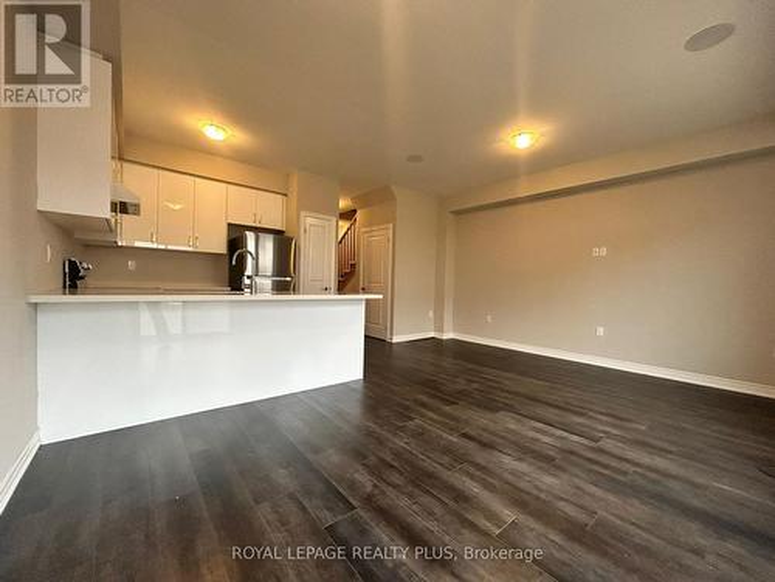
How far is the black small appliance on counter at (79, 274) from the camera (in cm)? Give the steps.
Endpoints: (75, 257), (75, 290)
Actual size ≈ 28.4 cm
Size in the image = 290 − 257 = 33 px
Focal length ≈ 310 px
Distance from the camera = focal length × actual size / size in the image = 310 × 28.4 / 33 = 266.8 cm
